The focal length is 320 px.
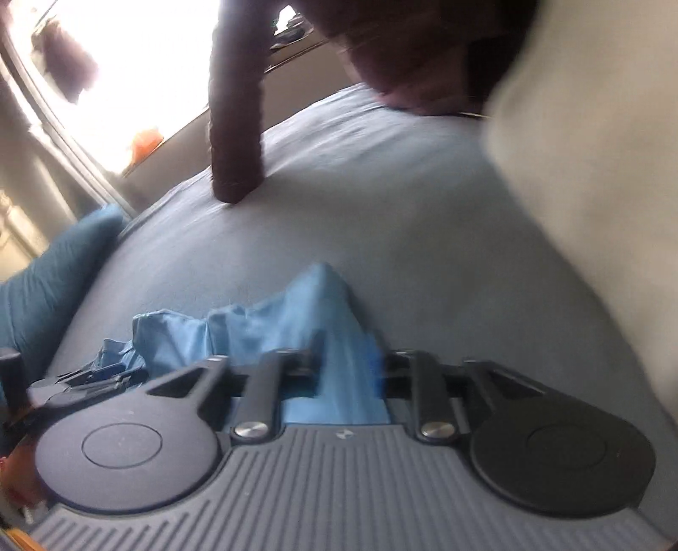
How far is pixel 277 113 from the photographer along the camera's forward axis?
1.316 metres

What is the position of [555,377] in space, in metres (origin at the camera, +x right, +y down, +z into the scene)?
(0.108, 0.048, 0.132)

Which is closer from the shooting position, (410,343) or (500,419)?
(500,419)

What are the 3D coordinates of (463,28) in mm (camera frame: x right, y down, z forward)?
(158, -342, 295)

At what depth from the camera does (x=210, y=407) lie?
69mm

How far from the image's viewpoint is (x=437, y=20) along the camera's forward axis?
0.982ft

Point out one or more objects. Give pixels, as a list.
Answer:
- shirt (271, 331)
- cream cushion (593, 170)

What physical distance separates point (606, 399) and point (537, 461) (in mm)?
116

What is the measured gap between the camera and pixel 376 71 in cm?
41.5

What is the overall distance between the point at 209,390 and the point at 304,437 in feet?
0.101

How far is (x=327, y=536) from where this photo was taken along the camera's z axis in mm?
34

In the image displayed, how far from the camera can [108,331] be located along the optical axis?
444 mm

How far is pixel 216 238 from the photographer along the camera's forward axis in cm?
45.0

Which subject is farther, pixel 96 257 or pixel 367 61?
pixel 96 257

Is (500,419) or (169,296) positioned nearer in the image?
(500,419)

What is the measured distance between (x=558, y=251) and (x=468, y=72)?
314 millimetres

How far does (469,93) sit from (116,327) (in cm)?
66.3

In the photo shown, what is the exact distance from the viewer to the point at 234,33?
12.96 inches
